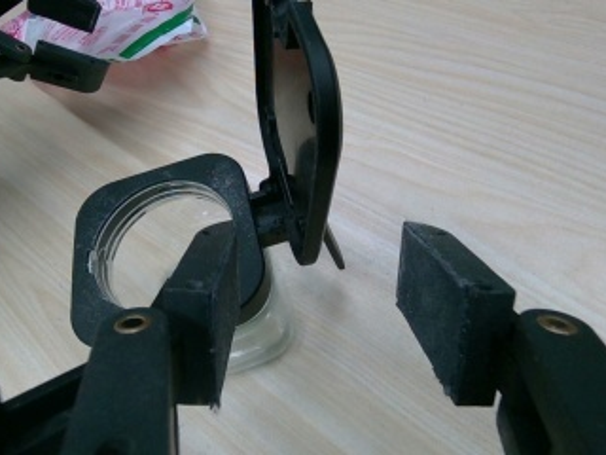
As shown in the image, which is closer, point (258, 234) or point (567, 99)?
point (258, 234)

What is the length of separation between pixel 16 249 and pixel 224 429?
7.40 inches

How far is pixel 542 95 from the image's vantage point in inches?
10.73

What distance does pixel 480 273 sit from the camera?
7.7 cm

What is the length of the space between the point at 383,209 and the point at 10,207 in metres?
0.26

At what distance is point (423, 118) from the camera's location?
276 millimetres

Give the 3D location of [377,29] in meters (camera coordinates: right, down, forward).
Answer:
(0.059, -0.156, 0.326)

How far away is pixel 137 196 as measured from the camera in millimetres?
170

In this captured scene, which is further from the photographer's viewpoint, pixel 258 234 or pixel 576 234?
pixel 576 234

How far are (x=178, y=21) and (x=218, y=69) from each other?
0.149 ft

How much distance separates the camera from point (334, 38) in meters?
0.33

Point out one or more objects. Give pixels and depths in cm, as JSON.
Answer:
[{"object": "jar", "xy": [171, 249], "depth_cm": 25.0}]

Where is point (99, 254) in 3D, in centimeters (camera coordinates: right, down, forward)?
(-8.1, 1.1, 16.1)

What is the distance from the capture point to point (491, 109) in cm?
27.3

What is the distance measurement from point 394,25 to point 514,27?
86 millimetres

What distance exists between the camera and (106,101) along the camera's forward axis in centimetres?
32.7

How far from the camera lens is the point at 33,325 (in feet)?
0.78

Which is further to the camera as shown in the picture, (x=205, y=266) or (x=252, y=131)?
(x=252, y=131)
